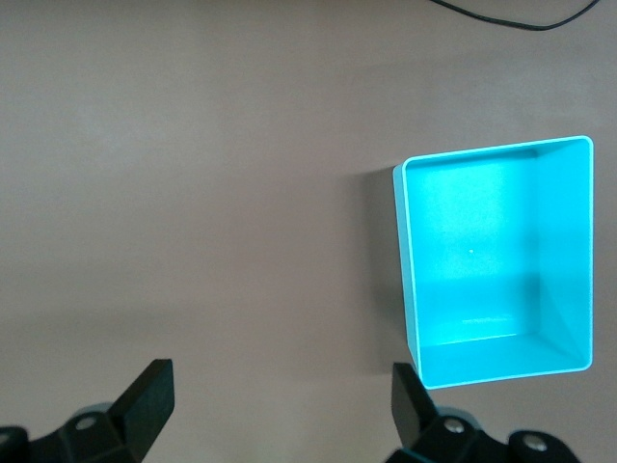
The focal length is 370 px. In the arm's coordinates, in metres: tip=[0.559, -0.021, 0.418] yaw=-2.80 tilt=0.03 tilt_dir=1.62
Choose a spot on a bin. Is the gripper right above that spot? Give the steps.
Bin: pixel (405, 260)
Spot straight below the gripper: (303, 232)
Error right in the image ≈ 0.148 m
Error up in the image ≈ -0.037 m
Image right, in the arm's axes = (cos(yaw), sin(yaw)) = (cos(-2.80), sin(-2.80)) = (-0.942, -0.335)
Image up, in the arm's axes = (-sin(yaw), cos(yaw)) = (0.335, -0.942)
Move = error right × image right + error up × image up = 0.148 × (-0.942, -0.335) + (-0.037) × (0.335, -0.942) = (-0.152, -0.015) m
Target = tip + move = (0.559, -0.021) + (-0.152, -0.015) = (0.407, -0.036) m
Distance to move = √((-0.152)² + (-0.015)²) = 0.153 m
Lined up (within 0.02 m)? 0.153 ≥ 0.02, so no
